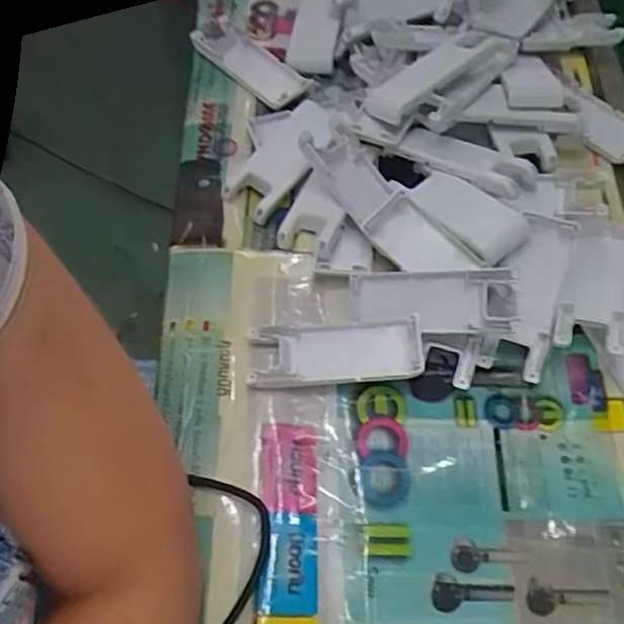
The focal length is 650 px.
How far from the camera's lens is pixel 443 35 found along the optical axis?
0.531 m

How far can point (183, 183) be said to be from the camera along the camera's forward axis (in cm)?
47.4

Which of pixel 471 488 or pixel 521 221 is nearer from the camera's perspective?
pixel 471 488

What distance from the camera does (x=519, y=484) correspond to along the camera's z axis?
37.9 cm

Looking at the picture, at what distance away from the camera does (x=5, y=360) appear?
0.236m

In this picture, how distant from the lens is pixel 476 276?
391 mm

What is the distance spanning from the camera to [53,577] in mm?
277

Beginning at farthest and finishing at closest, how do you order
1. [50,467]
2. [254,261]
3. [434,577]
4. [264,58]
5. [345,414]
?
[264,58]
[254,261]
[345,414]
[434,577]
[50,467]

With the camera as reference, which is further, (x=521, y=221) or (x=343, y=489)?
(x=521, y=221)

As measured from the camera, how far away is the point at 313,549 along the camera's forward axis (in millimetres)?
358

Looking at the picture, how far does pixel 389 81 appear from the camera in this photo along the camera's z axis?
0.509m

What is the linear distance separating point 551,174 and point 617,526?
23.9cm

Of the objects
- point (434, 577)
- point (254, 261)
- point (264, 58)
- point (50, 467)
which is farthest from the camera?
point (264, 58)

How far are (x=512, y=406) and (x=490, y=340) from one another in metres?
0.042

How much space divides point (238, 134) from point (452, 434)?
0.272 meters

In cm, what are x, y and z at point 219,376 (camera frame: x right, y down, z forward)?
(-5.7, 4.0, 40.1)

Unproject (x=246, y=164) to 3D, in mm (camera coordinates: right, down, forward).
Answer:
(-48, -109, 480)

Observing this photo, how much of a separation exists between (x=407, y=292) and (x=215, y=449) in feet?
0.495

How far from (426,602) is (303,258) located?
22.1 cm

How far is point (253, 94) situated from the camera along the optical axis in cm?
51.6

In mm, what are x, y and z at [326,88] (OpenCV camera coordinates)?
(12, -181, 527)

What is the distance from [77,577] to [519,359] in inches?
11.03
